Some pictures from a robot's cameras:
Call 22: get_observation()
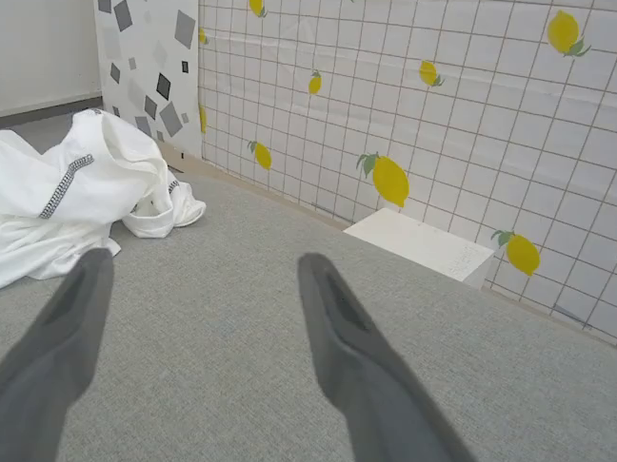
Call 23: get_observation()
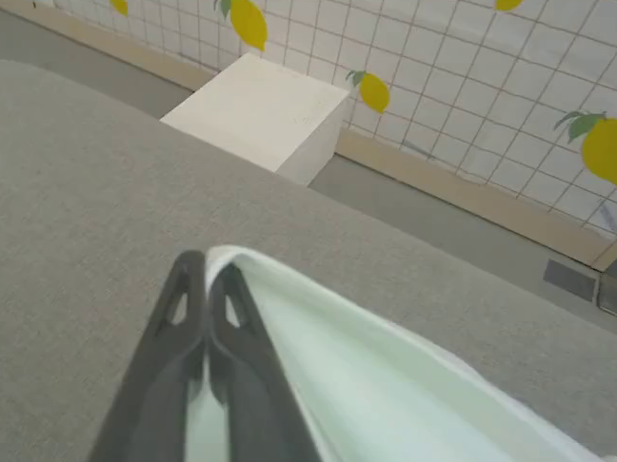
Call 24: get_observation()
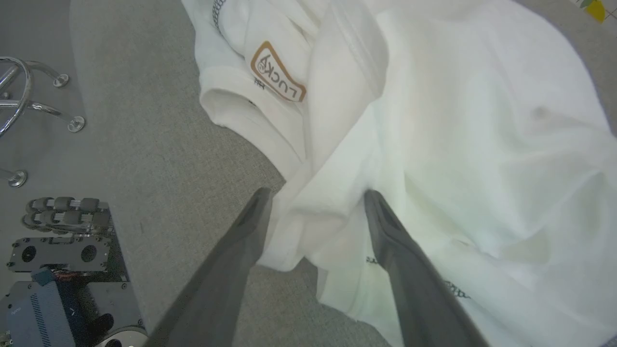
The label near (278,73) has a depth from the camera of 166 millimetres.
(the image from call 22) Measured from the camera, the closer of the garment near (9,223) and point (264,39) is the garment near (9,223).
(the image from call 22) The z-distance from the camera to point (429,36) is 866 millimetres.
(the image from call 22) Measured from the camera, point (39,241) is 353 millimetres away.
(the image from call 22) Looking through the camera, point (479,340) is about 373 millimetres away.
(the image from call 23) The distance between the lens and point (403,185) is 952 millimetres.
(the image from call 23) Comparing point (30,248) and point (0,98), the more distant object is point (0,98).
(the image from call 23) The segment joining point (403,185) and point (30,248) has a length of 756 millimetres.
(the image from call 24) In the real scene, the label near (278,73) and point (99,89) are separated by 147 millimetres, point to point.
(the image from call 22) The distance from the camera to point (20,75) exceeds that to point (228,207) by 1109 millimetres.
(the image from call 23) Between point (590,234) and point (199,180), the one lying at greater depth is point (590,234).
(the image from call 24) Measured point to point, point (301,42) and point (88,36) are 193 millimetres apart.
